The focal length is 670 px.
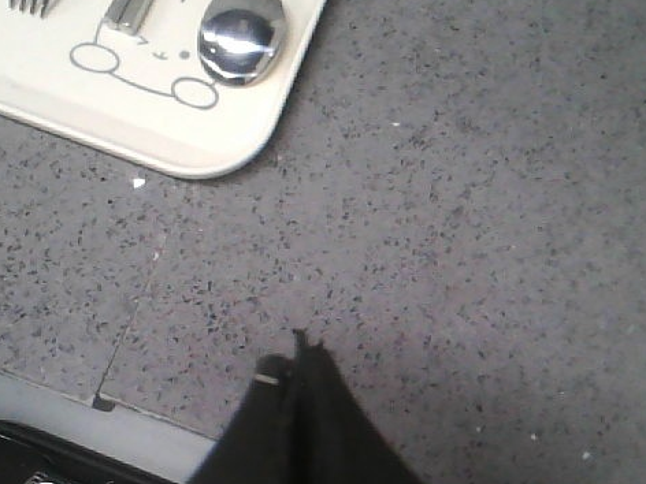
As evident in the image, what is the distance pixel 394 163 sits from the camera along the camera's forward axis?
0.952 feet

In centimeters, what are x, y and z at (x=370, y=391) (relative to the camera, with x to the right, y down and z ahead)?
(1.8, 5.7, 26.1)

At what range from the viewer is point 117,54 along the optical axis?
0.960ft

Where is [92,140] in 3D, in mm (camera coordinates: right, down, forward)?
(-94, -42, 270)

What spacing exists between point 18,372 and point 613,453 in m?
0.225

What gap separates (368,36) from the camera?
308mm

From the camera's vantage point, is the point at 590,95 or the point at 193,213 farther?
the point at 590,95

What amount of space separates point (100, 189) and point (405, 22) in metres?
0.157

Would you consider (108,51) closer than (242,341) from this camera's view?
No

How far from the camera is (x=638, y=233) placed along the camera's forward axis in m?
0.291

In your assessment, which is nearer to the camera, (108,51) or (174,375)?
(174,375)

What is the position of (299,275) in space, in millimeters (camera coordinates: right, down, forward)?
(-10, 13, 271)

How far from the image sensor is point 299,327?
0.871 feet

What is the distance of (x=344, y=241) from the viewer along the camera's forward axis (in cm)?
27.8

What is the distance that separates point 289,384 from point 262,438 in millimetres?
15

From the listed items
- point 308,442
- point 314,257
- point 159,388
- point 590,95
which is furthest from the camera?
point 590,95

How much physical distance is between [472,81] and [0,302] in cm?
22.0

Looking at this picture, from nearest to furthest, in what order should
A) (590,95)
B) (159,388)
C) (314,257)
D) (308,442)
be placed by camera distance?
(308,442)
(159,388)
(314,257)
(590,95)

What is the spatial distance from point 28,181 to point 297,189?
111mm

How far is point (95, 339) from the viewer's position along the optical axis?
25.6cm

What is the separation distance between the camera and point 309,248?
0.275m

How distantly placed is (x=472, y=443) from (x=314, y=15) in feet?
0.612

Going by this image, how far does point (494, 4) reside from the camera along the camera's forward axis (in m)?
0.319
